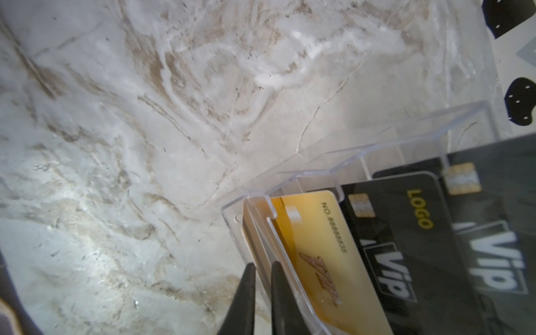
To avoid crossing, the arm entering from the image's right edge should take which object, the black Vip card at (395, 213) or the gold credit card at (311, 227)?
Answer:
The black Vip card
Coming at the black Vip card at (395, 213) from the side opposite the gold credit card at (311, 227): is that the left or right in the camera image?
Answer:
Right
